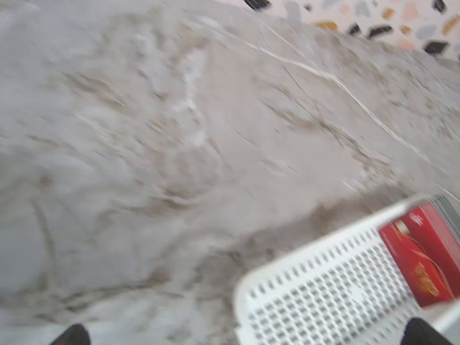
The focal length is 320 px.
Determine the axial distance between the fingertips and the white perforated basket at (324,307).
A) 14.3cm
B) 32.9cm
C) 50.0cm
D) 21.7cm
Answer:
A
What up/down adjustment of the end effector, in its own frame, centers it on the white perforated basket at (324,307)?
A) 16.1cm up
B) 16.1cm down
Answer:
B
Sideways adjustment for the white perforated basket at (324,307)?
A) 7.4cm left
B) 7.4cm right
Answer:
B
